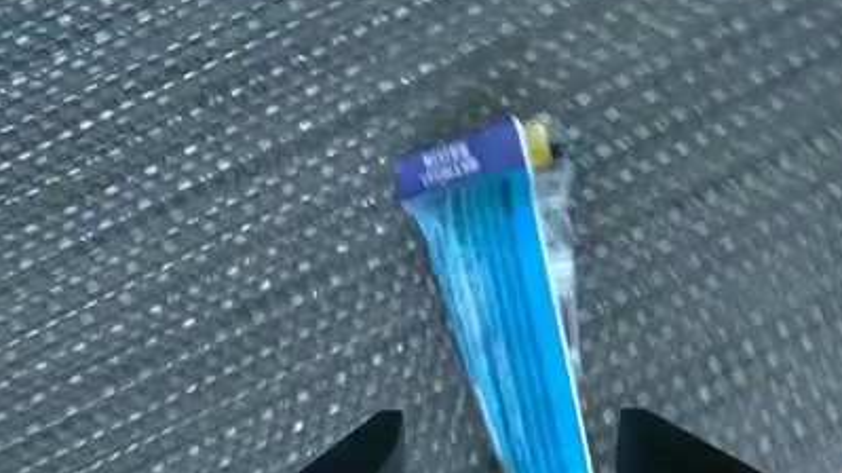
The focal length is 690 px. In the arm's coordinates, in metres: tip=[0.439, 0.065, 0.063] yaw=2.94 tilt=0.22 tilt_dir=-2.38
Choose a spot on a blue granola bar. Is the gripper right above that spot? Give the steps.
Blue granola bar: at (511, 379)
Spot straight below the gripper: (458, 354)
Gap right in the picture ≈ 0.011 m
Gap up in the picture ≈ -0.005 m
Picture right, in the arm's axes = (cos(yaw), sin(yaw)) = (cos(2.94), sin(2.94)) = (-0.980, 0.200)
Picture up, in the arm's axes = (-sin(yaw), cos(yaw)) = (-0.200, -0.980)
Move = gap right × picture right + gap up × picture up = 0.011 × (-0.980, 0.200) + (-0.005) × (-0.200, -0.980) = (-0.010, 0.007) m
Goal = tip + move = (0.439, 0.065) + (-0.010, 0.007) = (0.429, 0.072) m
Distance to move = √((-0.010)² + 0.007²) = 0.012 m
Lined up (within 0.02 m)? 0.012 < 0.02, so yes
